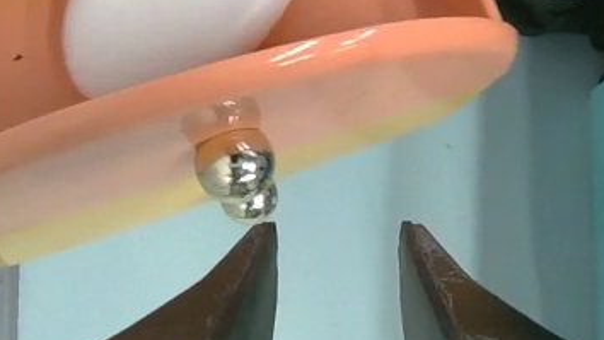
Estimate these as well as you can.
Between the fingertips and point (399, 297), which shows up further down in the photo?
In the photo, point (399, 297) appears further down.
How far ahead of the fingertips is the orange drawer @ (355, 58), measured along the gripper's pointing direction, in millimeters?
It's 44 mm.
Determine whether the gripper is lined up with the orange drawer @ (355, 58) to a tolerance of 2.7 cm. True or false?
True
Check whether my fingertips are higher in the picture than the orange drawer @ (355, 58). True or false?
False.
